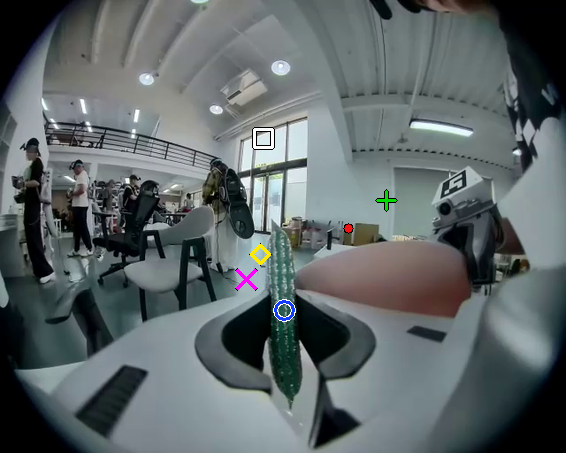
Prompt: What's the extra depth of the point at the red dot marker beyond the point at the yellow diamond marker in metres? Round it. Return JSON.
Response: {"value_m": 0.8}

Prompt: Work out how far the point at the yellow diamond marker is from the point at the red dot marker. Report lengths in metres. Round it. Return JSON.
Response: {"value_m": 2.4}

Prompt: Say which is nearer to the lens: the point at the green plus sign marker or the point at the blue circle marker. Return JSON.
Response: {"value": "point at the blue circle marker"}

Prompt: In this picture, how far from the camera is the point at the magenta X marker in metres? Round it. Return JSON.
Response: {"value_m": 1.5}

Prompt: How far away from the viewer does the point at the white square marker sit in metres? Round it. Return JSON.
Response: {"value_m": 5.1}

